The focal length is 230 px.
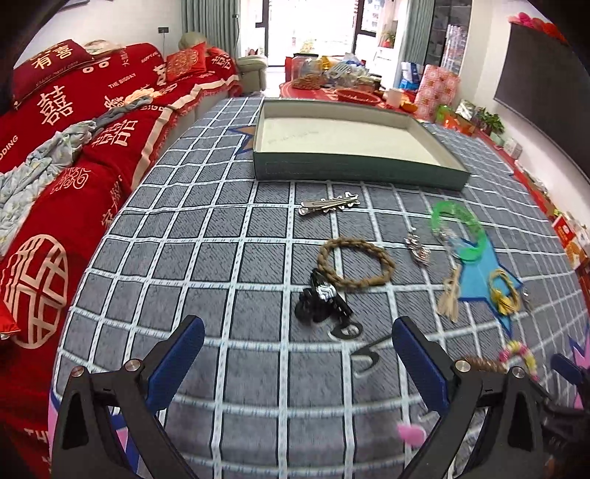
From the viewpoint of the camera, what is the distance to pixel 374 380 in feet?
0.40

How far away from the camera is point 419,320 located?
0.15m

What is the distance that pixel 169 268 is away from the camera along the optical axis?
16.7cm

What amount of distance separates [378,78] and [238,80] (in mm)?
1376

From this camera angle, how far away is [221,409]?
10.7 cm

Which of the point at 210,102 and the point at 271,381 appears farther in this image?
the point at 210,102

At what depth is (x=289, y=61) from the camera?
1.26 metres

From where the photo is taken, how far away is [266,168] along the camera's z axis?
0.22 meters

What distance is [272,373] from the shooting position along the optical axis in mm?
124

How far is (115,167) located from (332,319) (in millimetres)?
859

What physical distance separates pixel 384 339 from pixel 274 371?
0.08m

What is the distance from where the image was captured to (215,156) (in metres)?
0.27

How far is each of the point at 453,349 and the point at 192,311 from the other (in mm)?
196

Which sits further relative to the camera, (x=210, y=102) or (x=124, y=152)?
(x=210, y=102)

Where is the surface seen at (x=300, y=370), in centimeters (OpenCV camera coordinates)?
(0.2, 7.3, 12.6)

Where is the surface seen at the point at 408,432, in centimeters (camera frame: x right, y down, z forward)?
(7.1, 11.5, 9.8)

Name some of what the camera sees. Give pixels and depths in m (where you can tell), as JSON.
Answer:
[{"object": "green bangle", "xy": [459, 230]}, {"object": "empty green box", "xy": [350, 144], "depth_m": 0.297}, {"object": "black hair clip", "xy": [323, 300], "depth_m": 0.142}, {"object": "braided tan ring", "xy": [355, 261]}, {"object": "silver clip", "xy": [329, 203], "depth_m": 0.209}]

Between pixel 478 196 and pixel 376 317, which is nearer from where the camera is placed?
pixel 376 317
